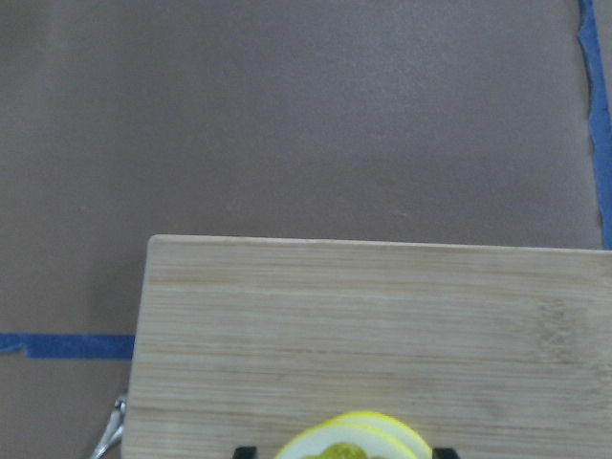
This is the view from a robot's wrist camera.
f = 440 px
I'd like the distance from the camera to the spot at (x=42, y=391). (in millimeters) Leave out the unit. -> 183
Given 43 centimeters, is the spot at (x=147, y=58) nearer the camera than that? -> yep
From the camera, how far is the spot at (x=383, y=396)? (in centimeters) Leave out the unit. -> 16.0
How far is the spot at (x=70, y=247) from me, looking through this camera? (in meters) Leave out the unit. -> 0.196
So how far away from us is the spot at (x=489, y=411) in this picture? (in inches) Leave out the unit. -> 6.2
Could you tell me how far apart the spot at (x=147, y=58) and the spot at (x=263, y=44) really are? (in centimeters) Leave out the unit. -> 5.7
